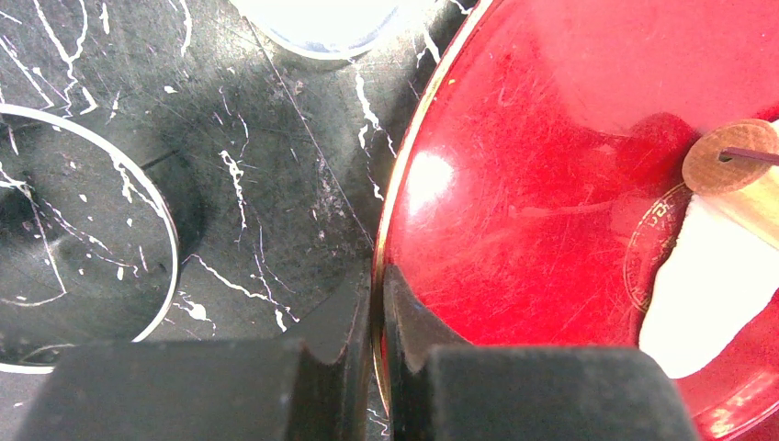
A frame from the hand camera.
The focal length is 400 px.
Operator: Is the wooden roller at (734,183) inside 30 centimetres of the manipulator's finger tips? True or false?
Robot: True
